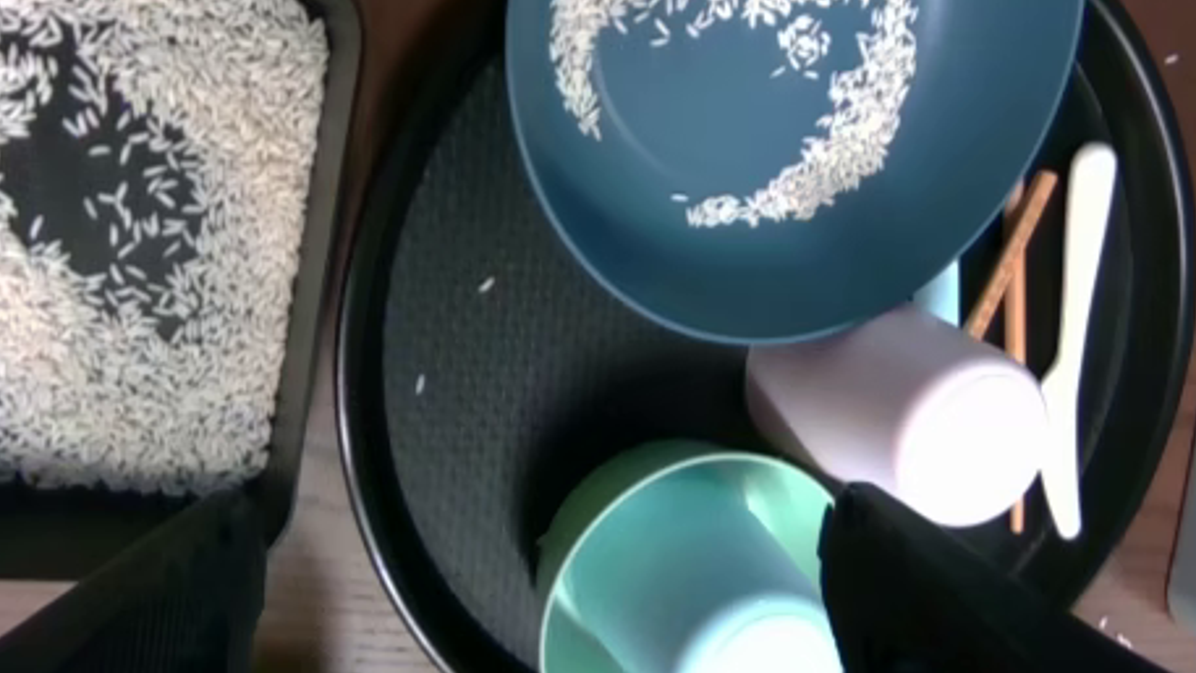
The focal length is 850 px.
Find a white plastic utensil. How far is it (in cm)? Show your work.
Position in the image: (1095, 161)
Endpoints: (1054, 518), (1093, 146)
Size in pixels = sqrt((1093 - 1054)**2 + (518 - 146)**2) = 374 px
Physical size ~ 16.3 cm
Depth = focal length * physical size / size in pixels = 850 * 16.3 / 374 = 37.0 cm
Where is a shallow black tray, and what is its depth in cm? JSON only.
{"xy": [558, 381], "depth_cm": 30.5}
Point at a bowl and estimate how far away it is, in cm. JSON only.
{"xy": [762, 205], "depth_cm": 31.1}
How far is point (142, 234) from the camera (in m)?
0.268
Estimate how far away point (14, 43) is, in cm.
25.3
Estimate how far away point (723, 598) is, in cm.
24.6
